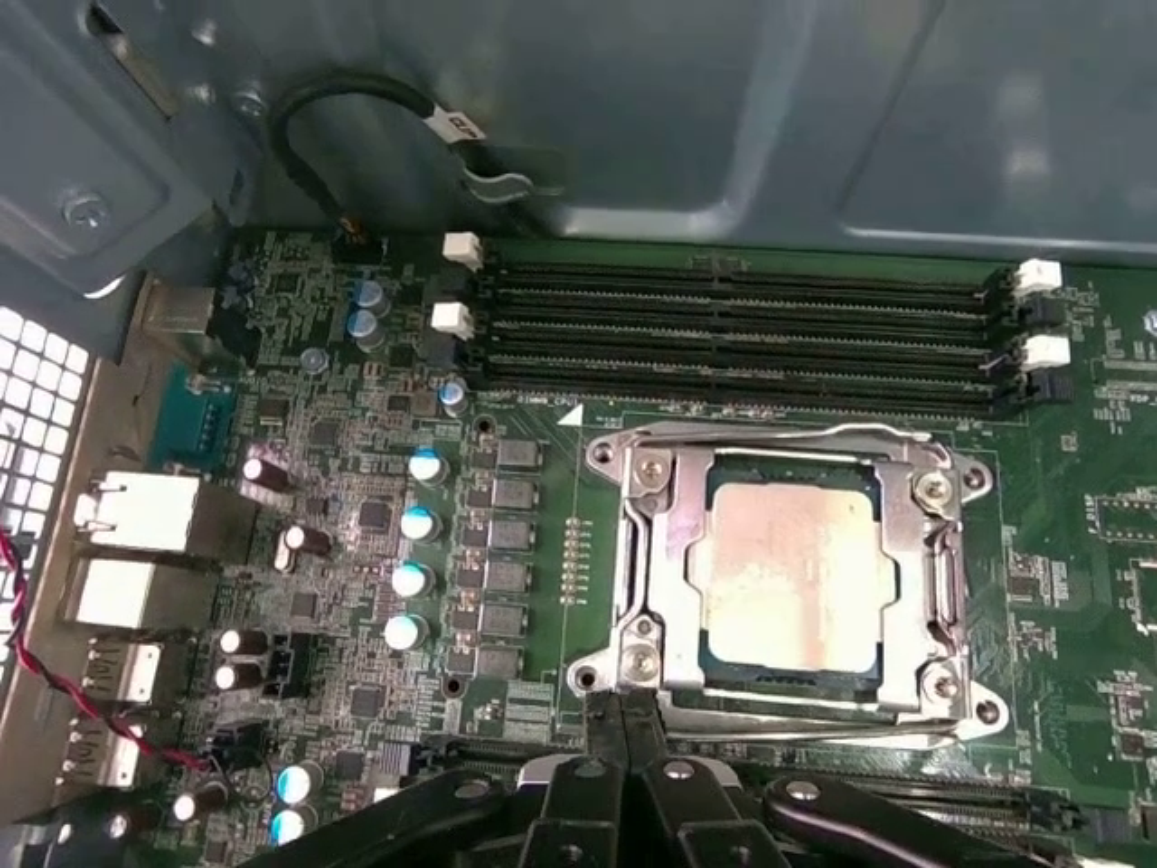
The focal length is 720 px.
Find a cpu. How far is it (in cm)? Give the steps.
Position in the image: (794, 570)
Opposite edges: (691, 577), (892, 577)
Span in pixels = 892 - 691 = 201 px
Real span ≈ 4.7 cm
Depth = focal length · real span / span in pixels = 720 · 4.7 / 201 = 16.8 cm
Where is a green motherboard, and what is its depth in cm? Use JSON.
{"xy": [364, 545], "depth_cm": 18.4}
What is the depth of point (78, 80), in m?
0.121
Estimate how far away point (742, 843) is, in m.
0.087
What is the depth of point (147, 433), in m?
0.178
